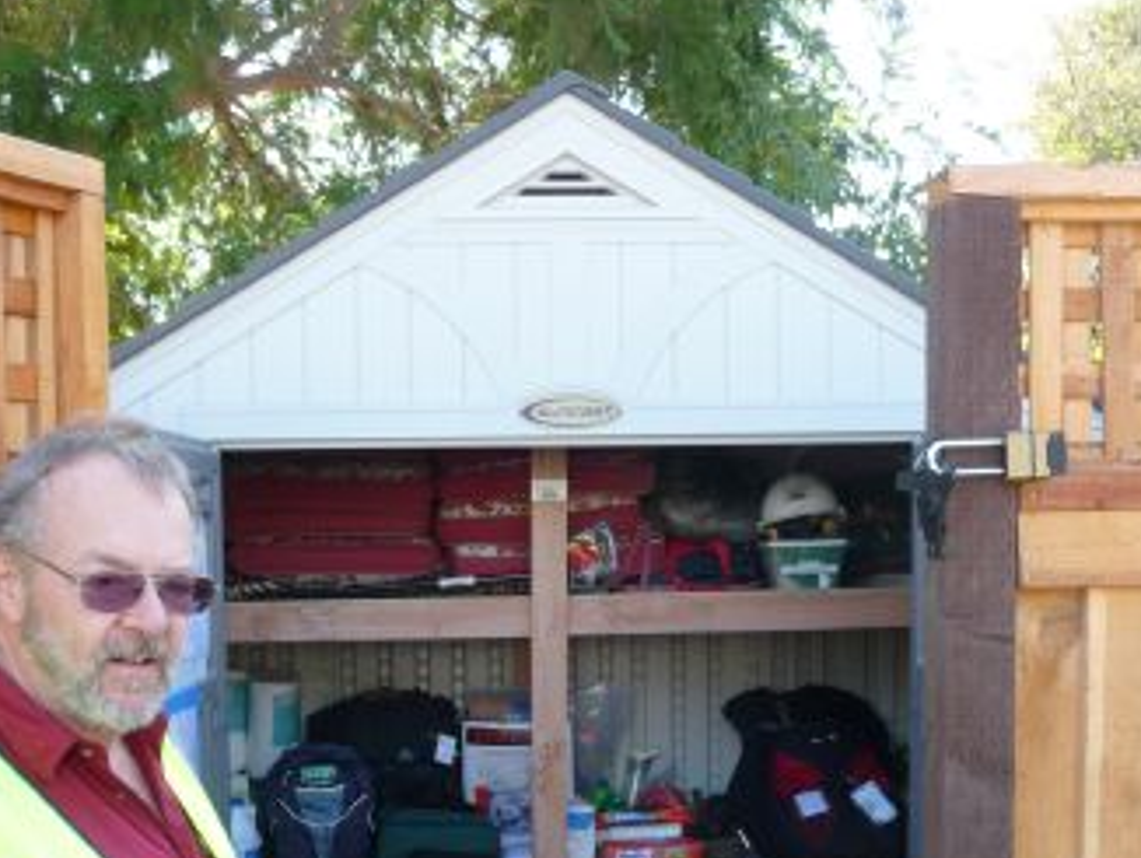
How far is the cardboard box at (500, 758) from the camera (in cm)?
666.8
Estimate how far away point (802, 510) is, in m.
6.32
